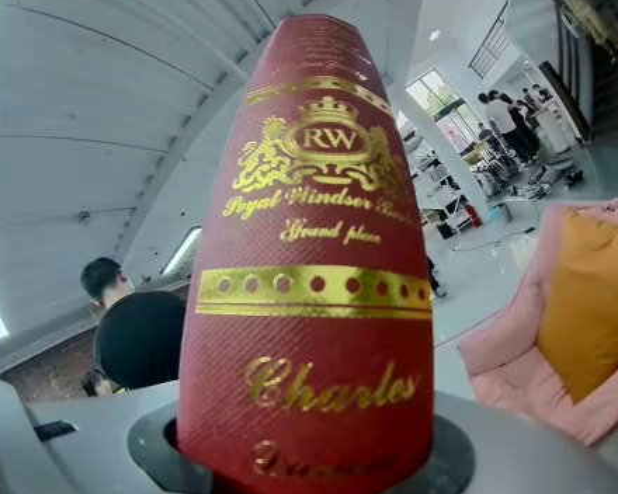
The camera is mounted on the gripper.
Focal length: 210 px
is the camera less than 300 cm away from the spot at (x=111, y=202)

Yes

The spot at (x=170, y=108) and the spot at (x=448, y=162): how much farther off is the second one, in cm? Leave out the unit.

170

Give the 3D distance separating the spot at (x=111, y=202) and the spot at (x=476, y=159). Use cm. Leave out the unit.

713

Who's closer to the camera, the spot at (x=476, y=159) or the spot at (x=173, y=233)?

spot at (x=173, y=233)

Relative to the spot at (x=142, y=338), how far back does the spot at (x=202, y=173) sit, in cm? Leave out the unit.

187

